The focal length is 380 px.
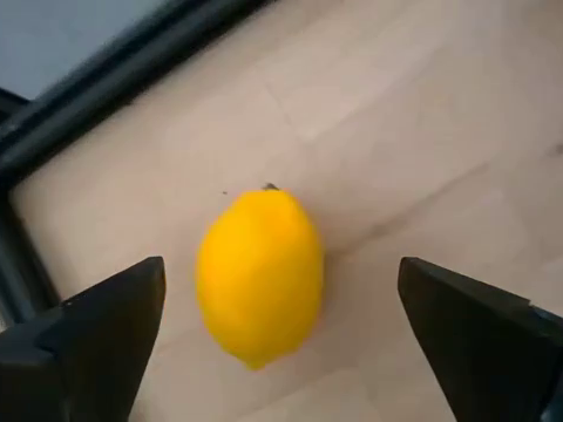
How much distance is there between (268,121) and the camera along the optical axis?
17.5cm

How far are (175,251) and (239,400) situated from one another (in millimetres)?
76

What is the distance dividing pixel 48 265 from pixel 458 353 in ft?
0.617

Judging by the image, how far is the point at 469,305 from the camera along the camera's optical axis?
82mm

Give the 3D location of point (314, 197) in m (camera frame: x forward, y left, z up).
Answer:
(0.172, -0.015, 0.006)

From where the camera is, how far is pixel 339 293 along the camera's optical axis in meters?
0.170

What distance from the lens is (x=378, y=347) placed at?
167 mm

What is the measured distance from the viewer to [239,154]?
17.6 centimetres

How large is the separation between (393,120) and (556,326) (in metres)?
0.115

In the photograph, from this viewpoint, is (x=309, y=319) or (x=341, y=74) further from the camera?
(x=341, y=74)

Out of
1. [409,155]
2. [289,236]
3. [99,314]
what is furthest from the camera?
[409,155]

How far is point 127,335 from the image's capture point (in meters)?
0.078

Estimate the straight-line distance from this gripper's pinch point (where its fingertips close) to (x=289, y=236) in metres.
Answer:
0.027

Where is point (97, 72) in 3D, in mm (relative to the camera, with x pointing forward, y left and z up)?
(165, 83, 63)

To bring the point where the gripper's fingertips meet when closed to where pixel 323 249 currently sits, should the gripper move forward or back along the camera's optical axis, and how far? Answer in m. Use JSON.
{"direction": "forward", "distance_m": 0.061}

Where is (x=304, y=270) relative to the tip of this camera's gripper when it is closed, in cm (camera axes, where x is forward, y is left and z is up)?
(2.5, -0.7, -0.1)

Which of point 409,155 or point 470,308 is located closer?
point 470,308

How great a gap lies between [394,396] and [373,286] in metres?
0.048

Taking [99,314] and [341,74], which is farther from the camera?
[341,74]

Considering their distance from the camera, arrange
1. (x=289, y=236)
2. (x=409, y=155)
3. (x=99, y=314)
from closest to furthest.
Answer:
(x=99, y=314), (x=289, y=236), (x=409, y=155)

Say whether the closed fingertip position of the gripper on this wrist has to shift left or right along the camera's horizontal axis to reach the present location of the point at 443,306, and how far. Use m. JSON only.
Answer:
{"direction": "right", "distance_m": 0.037}

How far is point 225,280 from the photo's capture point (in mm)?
129

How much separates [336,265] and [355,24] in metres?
0.107

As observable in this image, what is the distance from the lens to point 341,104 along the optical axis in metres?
0.171

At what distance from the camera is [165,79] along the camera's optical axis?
18.1 centimetres

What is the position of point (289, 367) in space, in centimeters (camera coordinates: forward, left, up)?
(17.1, -0.3, -7.1)

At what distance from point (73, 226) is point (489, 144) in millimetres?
196
